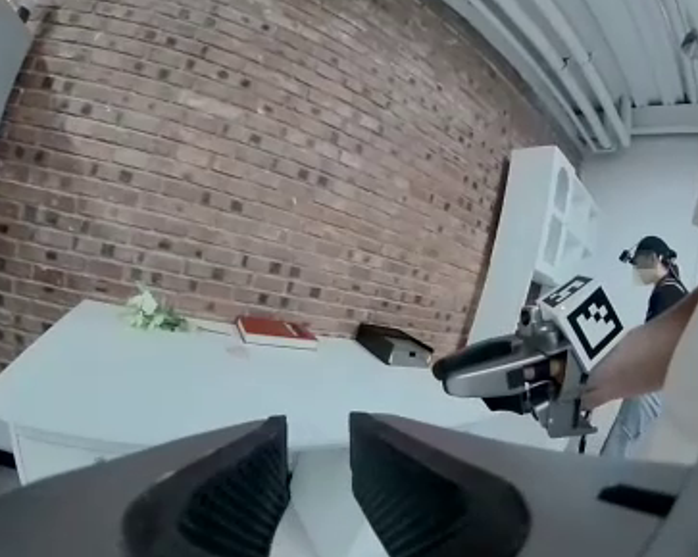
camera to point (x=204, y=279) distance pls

approximately 887 mm

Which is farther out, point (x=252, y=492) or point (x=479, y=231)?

point (x=479, y=231)

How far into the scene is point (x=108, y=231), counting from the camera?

approximately 703 mm

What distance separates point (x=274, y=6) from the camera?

approximately 793 mm

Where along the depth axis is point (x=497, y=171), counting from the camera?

approximately 1535 mm

